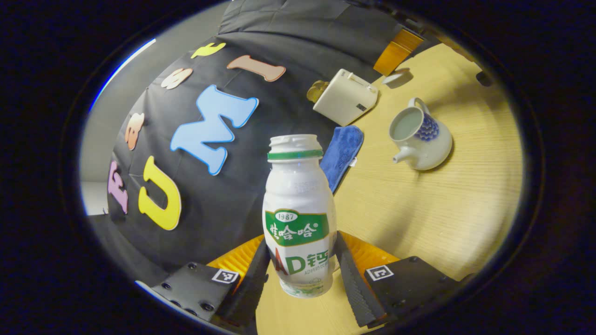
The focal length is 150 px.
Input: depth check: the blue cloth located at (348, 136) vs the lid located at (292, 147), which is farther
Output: the blue cloth
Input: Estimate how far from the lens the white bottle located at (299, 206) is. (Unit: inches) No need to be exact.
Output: approximately 3 inches
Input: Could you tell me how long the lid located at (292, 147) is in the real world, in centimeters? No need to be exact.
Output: approximately 3 centimeters
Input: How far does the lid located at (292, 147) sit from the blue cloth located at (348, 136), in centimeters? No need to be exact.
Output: approximately 39 centimeters
